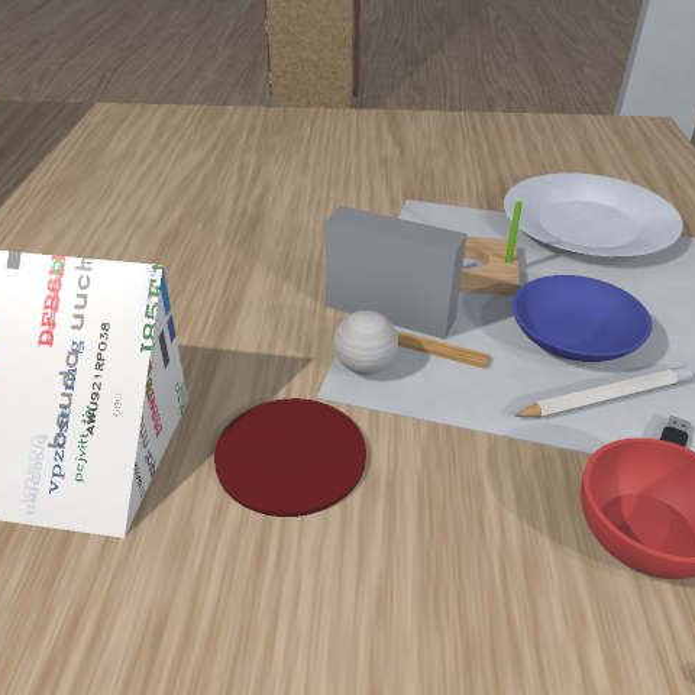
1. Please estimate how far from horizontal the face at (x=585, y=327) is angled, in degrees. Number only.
0
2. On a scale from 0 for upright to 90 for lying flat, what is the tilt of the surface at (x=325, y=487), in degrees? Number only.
90
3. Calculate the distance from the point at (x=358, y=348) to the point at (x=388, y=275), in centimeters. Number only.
7
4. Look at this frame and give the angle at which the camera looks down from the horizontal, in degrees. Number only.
39
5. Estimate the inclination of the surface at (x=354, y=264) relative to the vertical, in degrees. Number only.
0
